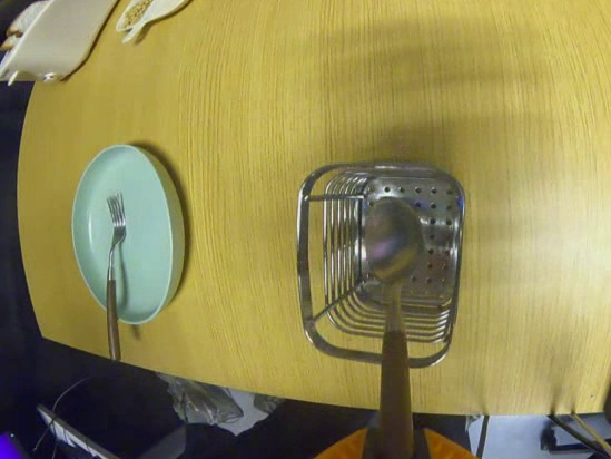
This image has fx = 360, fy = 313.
1. What's the range from the camera to the spot at pixel <233, 360>? No need to be exact. Spell it out.
Three hundred forty-six millimetres
2. Along the viewing direction, how far away is the spot at pixel <396, 138>? No need to be exact. Spell it out.
Two hundred forty-six millimetres
3. How far does the spot at pixel <259, 101> lie from the point of view of this shot? No need to be exact. Spell it out.
Three hundred one millimetres
